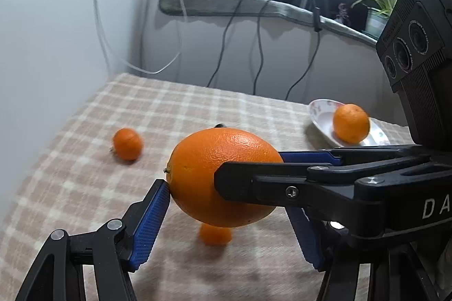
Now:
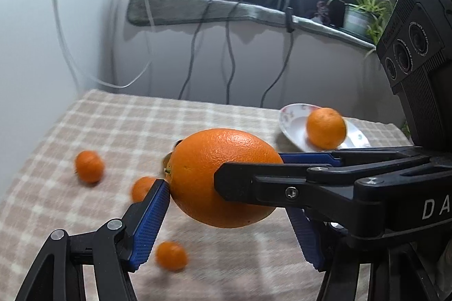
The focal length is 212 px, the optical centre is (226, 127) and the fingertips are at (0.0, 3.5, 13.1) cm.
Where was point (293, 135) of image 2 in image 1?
[321, 127]
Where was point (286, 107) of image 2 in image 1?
[314, 101]
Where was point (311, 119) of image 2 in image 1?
[338, 114]
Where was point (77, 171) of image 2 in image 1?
[114, 149]
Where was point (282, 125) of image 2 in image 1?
[312, 118]
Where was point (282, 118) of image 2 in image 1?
[311, 111]
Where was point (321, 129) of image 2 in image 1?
[348, 123]
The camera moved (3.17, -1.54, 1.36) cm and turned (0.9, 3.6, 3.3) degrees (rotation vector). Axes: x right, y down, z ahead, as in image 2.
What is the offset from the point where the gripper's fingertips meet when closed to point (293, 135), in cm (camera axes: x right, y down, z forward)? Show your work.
In image 1: (321, 127)
Lens distortion: too large to triangulate
Estimated depth ≈ 33.6 cm
Right of the camera ≈ 11.0 cm
Down from the camera ≈ 1.2 cm
From the fingertips = (right, down, depth) − fingertips = (11.0, 1.2, 33.6) − (0.0, 3.5, 13.1) = (11.0, -2.3, 20.5) cm
If I closed now, would that point be between the fingertips? no
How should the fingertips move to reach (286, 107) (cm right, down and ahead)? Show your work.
In image 1: (314, 101)
Lens distortion: too large to triangulate
Estimated depth ≈ 36.6 cm
Right of the camera ≈ 10.7 cm
Down from the camera ≈ -3.6 cm
From the fingertips = (right, down, depth) − fingertips = (10.7, -3.6, 36.6) − (0.0, 3.5, 13.1) = (10.7, -7.1, 23.5) cm
If I closed now, would that point be between the fingertips? no
